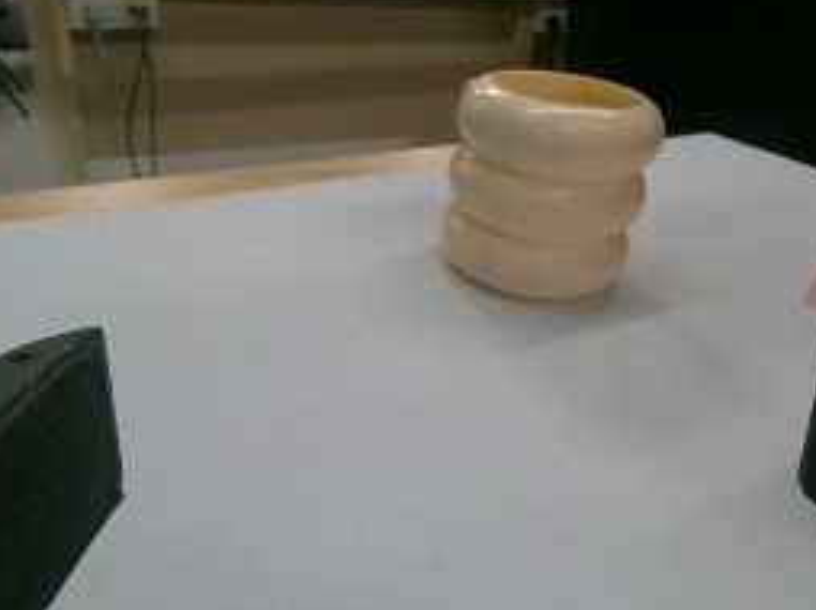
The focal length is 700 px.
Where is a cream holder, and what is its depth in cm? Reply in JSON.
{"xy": [563, 133], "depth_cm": 31.6}
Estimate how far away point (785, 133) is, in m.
0.879
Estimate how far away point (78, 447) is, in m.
0.082
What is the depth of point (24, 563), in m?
0.071
